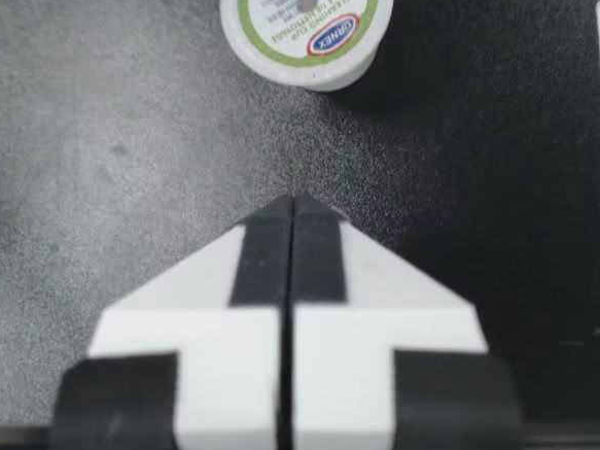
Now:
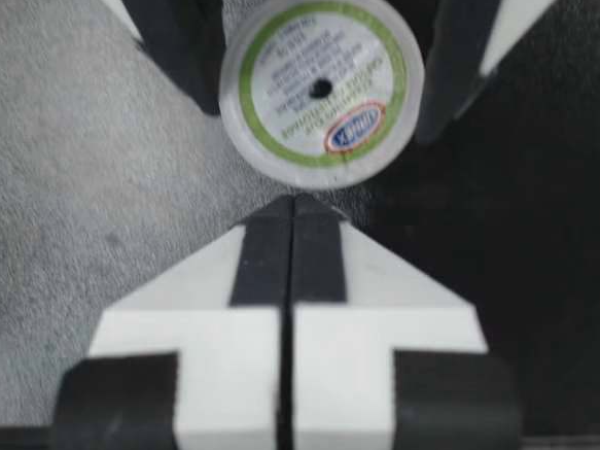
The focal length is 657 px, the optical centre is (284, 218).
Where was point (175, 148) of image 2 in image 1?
[180, 68]
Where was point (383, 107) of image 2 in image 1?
[357, 18]
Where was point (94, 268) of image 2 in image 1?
[101, 171]
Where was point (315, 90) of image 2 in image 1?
[302, 3]
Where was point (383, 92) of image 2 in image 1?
[358, 5]
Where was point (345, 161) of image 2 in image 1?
[324, 61]
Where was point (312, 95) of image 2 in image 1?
[299, 8]
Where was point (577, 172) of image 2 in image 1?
[525, 95]
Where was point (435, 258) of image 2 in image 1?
[401, 167]
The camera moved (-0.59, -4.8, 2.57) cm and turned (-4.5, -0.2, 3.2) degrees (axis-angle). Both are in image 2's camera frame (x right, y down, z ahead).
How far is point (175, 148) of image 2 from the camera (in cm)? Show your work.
In image 1: (180, 68)
Lens distortion: small
Corrected for the turn = (180, 68) rotated by (4.5, 0.2, -3.2) degrees = (170, 19)
Disparity in y = 19 - 148 = -129 px
Pixels from centre = 19 - 218 = -199 px
Depth = (focal length × move down - pixels from centre × move ahead) / disparity = (657 × (-4.8) - (-199) × 2.57) / (-129) = (-3153.6 - (-511.43)) / (-129) = -2642.17 / (-129) = 20.5 cm
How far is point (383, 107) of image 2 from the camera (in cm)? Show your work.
In image 1: (357, 18)
Lens distortion: small
Corrected for the turn = (357, 18) rotated by (4.5, 0.2, -3.2) degrees = (348, -44)
Disparity in y = -44 - 107 = -151 px
Pixels from centre = -44 - 218 = -262 px
Depth = (focal length × move down - pixels from centre × move ahead) / disparity = (657 × (-4.8) - (-262) × 2.57) / (-151) = (-3153.6 - (-673.34)) / (-151) = -2480.26 / (-151) = 16.4 cm
